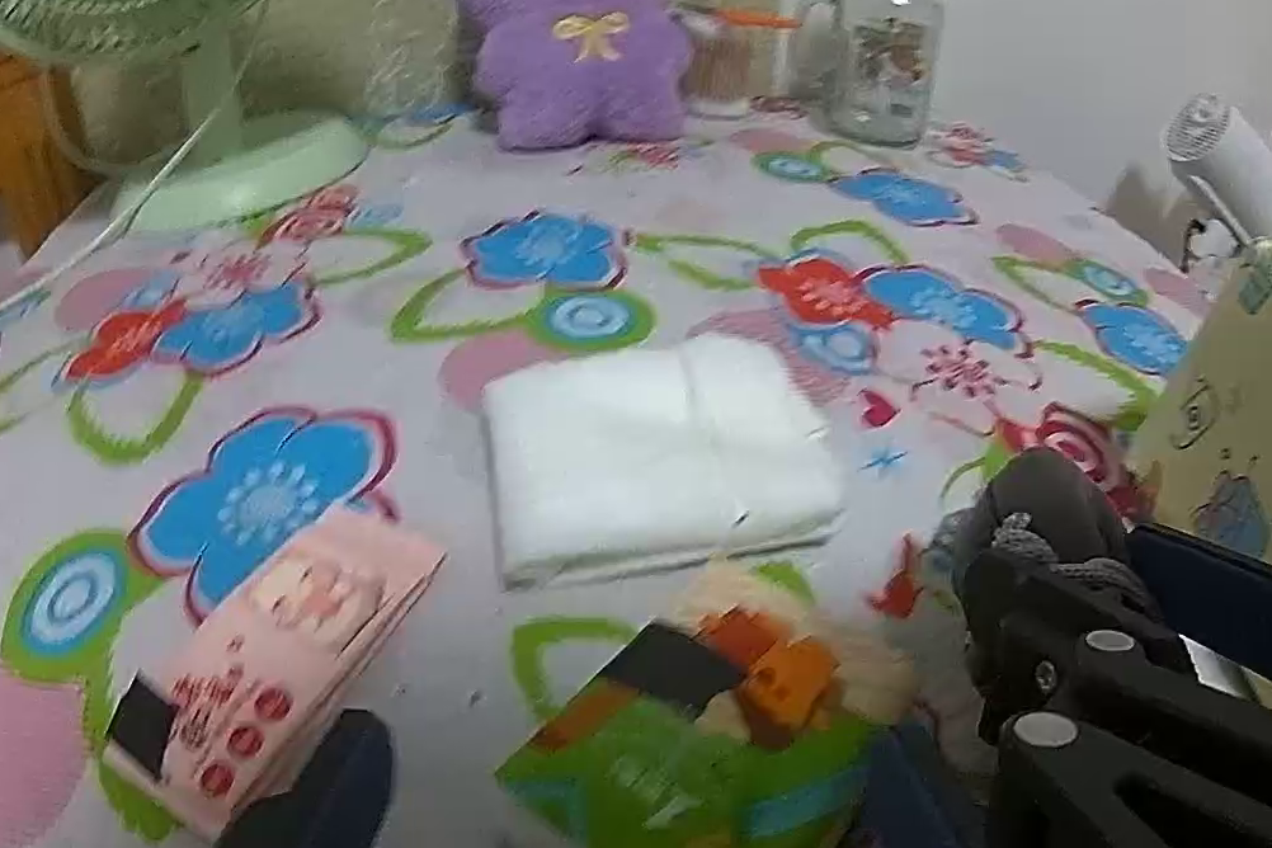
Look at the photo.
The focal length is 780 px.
The folded white cloth sits 194 millimetres from the camera.
In this photo, of the green tissue pack and the counter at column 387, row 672, the more distant one is the counter.
The true width of the folded white cloth is 91 millimetres.
